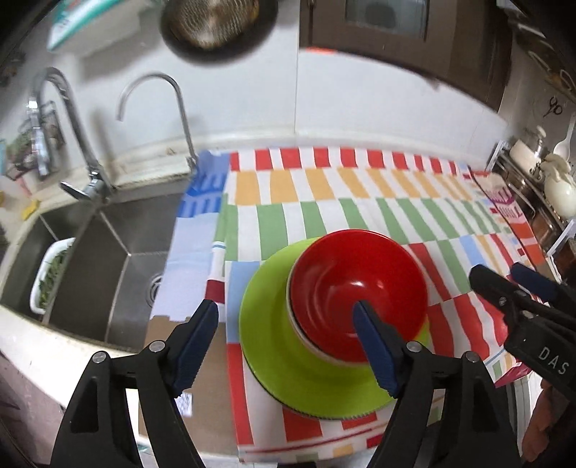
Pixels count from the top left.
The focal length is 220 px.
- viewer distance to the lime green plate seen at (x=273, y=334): 214mm
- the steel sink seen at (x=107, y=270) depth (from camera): 439mm
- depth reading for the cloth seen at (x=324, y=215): 352mm
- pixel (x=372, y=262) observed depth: 204mm
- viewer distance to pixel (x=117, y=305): 440mm
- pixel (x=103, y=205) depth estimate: 407mm
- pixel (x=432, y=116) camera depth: 422mm
